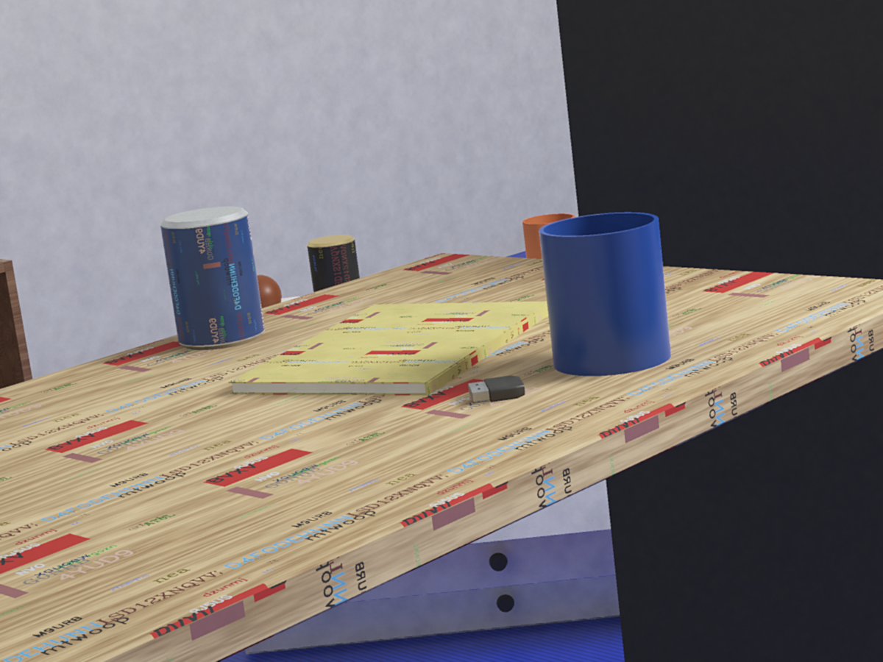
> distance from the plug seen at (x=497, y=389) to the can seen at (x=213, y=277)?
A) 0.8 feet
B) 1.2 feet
B
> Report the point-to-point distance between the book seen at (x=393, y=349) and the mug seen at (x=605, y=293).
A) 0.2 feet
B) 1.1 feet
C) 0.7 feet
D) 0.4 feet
C
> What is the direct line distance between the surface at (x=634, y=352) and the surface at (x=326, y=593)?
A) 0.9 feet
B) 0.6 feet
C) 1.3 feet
C
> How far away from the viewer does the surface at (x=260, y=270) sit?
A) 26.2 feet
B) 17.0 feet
B
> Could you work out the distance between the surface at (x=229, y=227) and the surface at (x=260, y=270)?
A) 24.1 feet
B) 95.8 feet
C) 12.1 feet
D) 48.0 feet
C
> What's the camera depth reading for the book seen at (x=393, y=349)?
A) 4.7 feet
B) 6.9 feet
A
